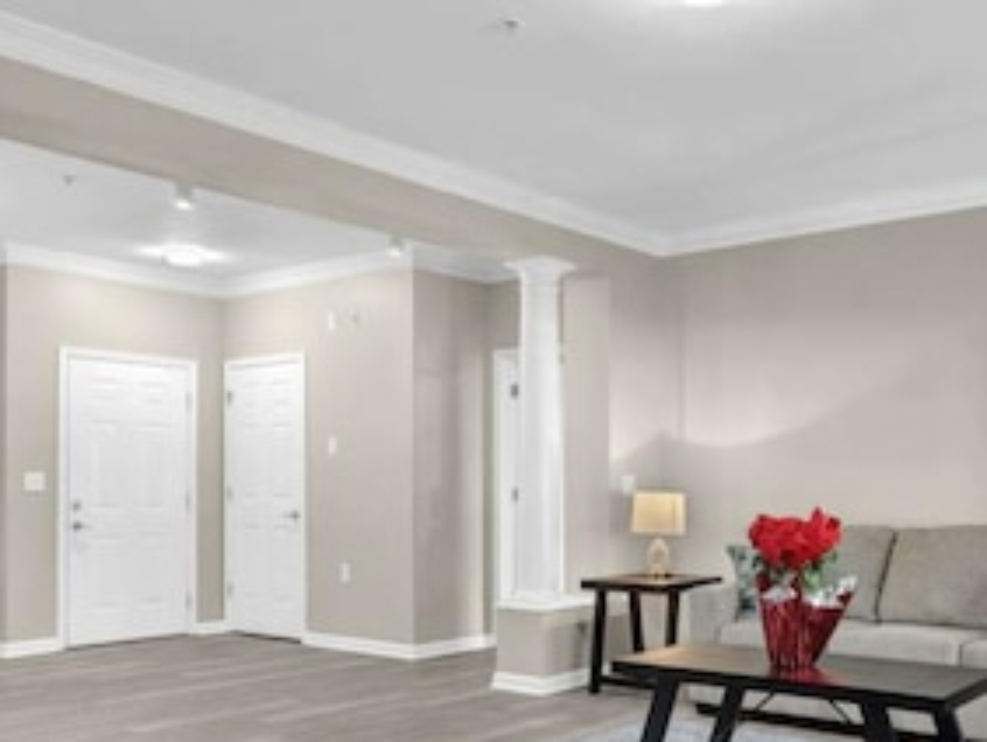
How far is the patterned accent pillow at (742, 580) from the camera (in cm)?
541.8
